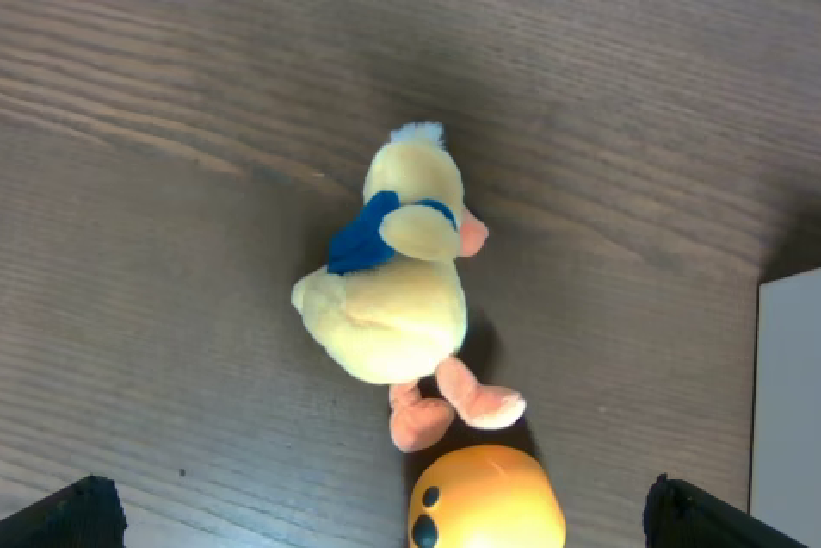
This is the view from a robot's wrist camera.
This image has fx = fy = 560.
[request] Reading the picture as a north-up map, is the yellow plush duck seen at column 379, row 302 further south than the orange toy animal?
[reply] no
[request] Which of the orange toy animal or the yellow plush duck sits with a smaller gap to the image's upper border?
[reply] the yellow plush duck
